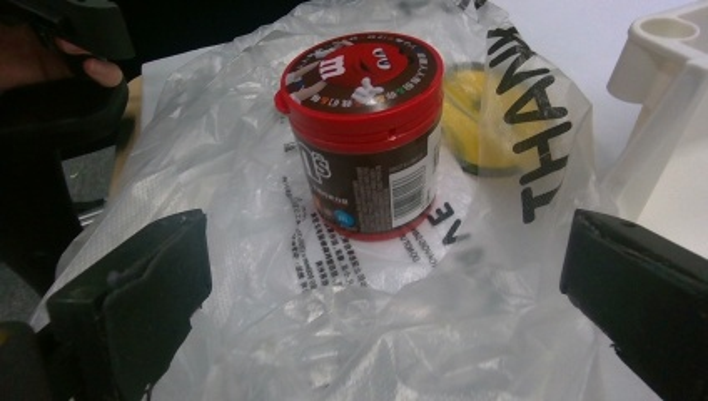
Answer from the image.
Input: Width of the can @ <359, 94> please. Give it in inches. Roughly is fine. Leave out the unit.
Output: 2
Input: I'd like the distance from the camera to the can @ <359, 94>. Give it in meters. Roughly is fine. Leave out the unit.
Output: 0.13
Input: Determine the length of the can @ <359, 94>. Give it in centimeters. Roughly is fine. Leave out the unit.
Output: 9
